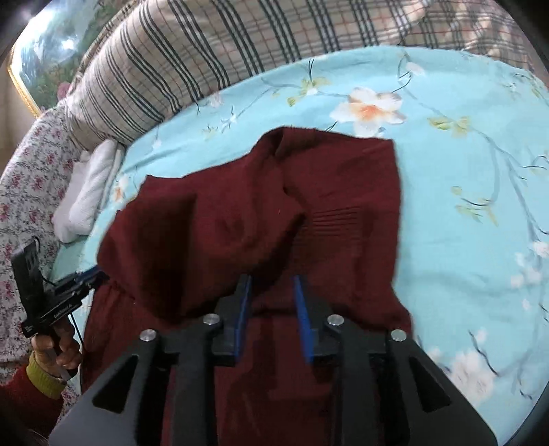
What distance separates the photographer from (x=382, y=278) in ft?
0.411

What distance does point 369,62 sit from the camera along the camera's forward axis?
9.78 inches

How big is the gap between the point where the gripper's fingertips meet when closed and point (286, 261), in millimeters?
25

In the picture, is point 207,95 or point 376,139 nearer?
point 376,139

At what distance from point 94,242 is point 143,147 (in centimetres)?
28.3

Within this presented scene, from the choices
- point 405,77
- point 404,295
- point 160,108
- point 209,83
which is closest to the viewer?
point 404,295

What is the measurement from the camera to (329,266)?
139mm

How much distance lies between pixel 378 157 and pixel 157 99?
52.3 centimetres

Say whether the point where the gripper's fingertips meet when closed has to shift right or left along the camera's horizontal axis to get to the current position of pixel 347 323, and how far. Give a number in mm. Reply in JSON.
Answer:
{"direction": "right", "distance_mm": 29}

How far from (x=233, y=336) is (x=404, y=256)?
126mm

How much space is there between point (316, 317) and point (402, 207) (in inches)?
4.96

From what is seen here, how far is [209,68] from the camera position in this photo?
0.339 meters

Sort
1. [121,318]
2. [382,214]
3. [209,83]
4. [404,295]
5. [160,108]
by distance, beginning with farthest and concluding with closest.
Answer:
[160,108], [209,83], [121,318], [382,214], [404,295]

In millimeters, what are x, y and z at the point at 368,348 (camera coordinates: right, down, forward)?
(34, 43, 60)

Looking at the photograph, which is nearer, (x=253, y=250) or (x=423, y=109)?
(x=253, y=250)

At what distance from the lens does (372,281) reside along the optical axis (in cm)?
12.7

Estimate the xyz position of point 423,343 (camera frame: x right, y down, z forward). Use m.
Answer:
(0.094, 0.073, 0.091)

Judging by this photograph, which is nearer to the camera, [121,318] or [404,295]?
[404,295]

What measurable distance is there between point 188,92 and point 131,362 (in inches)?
20.24

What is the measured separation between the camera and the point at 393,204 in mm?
144

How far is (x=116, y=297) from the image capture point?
0.193m

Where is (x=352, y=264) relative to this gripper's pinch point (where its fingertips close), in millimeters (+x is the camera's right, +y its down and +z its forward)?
(54, -11, 7)

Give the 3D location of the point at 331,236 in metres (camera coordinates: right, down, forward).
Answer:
(0.042, 0.007, 0.146)

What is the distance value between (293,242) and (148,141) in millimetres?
529

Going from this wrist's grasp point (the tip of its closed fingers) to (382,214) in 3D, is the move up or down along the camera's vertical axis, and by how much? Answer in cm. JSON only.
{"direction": "up", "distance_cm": 4.5}

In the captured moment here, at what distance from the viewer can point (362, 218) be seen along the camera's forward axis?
145 millimetres

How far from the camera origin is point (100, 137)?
495 millimetres
